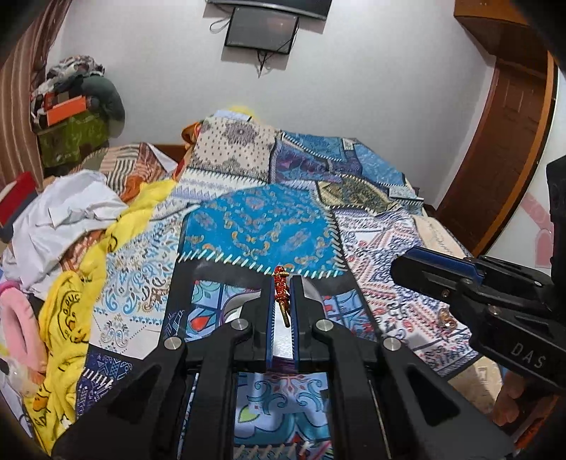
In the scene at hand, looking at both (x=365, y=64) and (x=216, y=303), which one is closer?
(x=216, y=303)

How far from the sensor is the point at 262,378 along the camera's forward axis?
0.156m

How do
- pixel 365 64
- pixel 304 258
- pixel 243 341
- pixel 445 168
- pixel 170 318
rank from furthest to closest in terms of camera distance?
pixel 445 168 > pixel 365 64 > pixel 304 258 > pixel 170 318 > pixel 243 341

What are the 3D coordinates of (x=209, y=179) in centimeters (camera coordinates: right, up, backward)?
(-18.4, 12.0, -50.6)

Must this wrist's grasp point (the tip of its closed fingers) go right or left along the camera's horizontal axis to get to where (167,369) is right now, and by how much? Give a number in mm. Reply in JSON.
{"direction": "left", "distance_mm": 36}

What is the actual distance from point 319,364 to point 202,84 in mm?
1519

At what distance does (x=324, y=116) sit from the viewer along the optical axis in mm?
1356

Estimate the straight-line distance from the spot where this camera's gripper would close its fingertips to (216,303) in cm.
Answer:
10.6

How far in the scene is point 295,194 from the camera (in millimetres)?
449

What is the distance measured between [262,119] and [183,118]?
0.545 m

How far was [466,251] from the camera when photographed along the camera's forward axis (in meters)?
0.371

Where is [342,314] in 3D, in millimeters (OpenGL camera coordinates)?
(67, -97, -224)

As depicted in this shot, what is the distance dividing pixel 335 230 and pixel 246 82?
4.183 ft

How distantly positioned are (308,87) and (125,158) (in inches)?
45.71

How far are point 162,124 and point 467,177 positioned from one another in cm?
264.0

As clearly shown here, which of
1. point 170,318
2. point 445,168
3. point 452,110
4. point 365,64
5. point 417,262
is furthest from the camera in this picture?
point 445,168

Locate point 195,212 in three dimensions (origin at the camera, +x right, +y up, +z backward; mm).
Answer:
(-120, 22, -280)

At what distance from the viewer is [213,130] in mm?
550

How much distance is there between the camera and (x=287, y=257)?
28.5 centimetres

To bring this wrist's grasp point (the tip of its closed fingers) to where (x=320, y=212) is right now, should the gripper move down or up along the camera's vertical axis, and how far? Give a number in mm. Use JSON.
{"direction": "up", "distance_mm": 62}

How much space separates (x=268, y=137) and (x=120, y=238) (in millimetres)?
491

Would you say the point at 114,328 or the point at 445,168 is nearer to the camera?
the point at 114,328

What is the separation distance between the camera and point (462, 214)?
5.011 ft

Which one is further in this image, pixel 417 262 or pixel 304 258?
pixel 304 258

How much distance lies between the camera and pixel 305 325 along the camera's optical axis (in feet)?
0.262

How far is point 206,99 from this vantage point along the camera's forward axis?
117.7cm

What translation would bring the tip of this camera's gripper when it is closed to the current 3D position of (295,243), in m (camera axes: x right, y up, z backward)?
(0.016, 0.014, -0.169)
